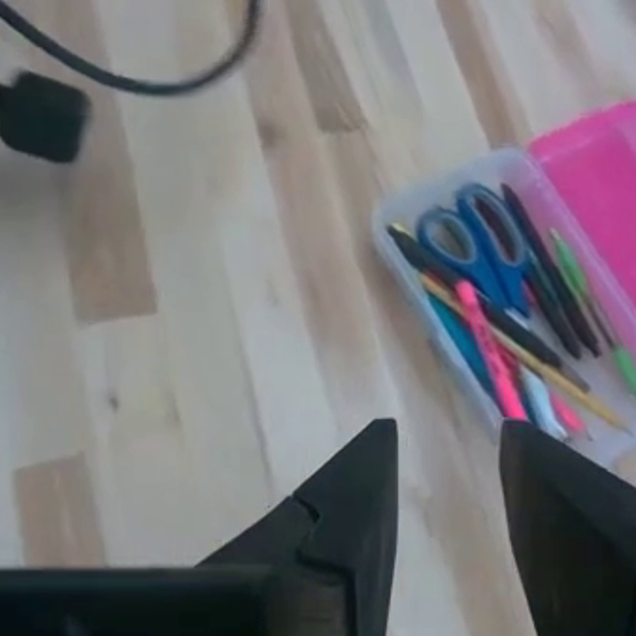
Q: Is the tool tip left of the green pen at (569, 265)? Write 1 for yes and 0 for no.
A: 1
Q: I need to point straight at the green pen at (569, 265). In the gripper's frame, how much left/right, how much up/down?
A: right 11.3 cm, down 4.8 cm
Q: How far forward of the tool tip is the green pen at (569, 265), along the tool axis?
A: 32.7 cm
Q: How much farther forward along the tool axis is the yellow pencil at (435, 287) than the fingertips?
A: 29.1 cm
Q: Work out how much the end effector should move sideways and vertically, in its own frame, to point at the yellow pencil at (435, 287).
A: right 1.7 cm, down 5.5 cm
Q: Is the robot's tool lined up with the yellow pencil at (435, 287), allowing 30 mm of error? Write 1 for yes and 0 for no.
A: 0
